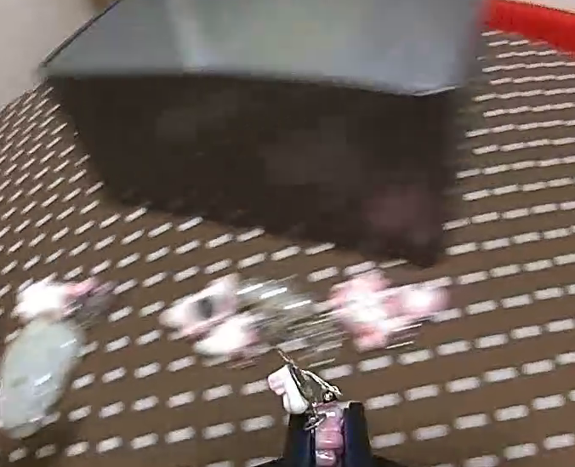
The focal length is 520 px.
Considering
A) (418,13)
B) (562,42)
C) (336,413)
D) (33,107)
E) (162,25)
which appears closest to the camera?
(336,413)

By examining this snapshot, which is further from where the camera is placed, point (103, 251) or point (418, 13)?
point (103, 251)

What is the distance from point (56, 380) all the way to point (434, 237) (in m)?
0.13

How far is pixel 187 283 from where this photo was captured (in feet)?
0.60

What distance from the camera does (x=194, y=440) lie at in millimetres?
144

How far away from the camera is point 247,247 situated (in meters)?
0.19

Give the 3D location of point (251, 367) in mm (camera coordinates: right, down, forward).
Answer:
(-11, 41, 157)

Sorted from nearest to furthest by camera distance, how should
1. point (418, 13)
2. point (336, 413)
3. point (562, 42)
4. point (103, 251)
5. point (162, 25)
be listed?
point (336, 413)
point (418, 13)
point (162, 25)
point (103, 251)
point (562, 42)

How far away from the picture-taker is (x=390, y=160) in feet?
0.46

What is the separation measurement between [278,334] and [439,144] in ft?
0.25

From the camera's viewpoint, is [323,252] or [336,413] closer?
[336,413]

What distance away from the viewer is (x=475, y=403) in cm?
13.7

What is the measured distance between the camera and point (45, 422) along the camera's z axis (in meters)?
0.15

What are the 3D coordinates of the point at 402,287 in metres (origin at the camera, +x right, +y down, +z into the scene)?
(0.037, 0.017, 0.167)

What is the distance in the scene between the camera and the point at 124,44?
0.17m

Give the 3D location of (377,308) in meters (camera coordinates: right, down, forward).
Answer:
(0.027, 0.022, 0.157)

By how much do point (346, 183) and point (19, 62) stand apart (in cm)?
92.5

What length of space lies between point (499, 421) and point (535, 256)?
0.06m

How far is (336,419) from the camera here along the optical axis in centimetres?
12.0

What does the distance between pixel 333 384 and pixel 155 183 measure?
0.325 feet

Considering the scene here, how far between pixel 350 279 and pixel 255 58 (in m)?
0.08

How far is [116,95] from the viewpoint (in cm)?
16.2
